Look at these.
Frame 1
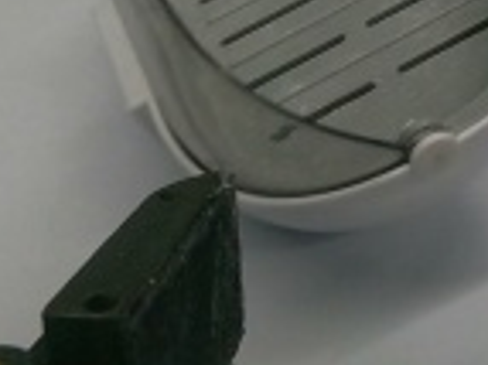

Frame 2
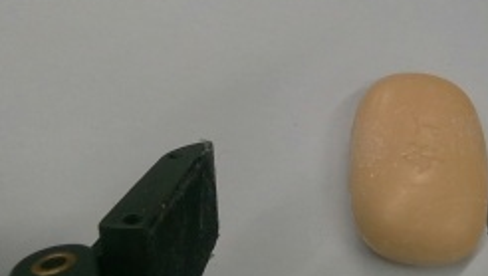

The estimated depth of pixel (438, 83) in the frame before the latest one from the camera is 14.2 centimeters.
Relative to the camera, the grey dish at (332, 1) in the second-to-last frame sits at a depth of 16.5 centimeters.
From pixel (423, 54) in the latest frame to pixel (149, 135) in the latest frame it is 15.1 centimeters.
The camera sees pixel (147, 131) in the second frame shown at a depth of 22.0 centimeters.
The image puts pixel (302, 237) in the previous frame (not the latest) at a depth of 17.4 centimeters.
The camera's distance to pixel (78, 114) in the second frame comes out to 23.2 centimeters.
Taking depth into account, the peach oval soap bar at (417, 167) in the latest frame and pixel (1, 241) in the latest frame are 17.6 centimeters apart.
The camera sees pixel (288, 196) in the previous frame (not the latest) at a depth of 13.7 centimeters.
